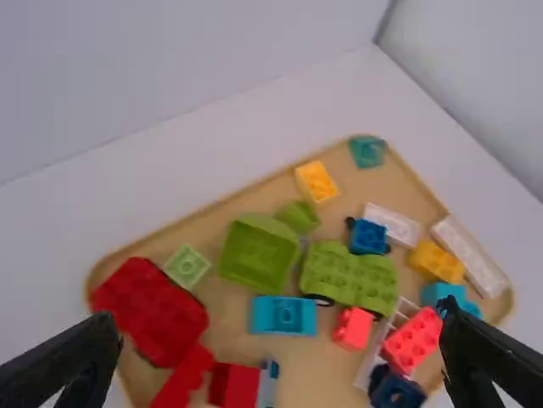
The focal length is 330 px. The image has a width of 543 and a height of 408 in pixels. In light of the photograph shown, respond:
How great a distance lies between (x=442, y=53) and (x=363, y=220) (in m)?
0.320

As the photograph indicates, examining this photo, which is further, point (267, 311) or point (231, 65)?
point (231, 65)

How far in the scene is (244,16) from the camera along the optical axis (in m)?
0.357

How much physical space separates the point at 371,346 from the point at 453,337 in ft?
0.814

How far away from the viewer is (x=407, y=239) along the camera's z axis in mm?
366

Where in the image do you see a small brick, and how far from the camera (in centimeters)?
(317,182), 36.8 centimeters

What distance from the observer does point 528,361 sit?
0.064m

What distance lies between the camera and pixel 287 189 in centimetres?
38.4

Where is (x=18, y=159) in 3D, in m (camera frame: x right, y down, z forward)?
(-0.261, -0.048, 0.329)

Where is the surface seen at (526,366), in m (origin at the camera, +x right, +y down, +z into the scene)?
(0.048, 0.031, 0.063)

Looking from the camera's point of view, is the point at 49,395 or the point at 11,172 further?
the point at 11,172

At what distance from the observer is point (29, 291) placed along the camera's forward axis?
0.969 ft

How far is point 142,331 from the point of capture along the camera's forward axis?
26.9 cm

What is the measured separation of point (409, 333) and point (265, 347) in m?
0.132

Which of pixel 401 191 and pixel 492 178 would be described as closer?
pixel 401 191

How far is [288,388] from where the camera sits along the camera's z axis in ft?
0.949

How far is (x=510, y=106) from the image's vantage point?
17.55 inches

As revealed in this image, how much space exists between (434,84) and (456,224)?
0.843 feet
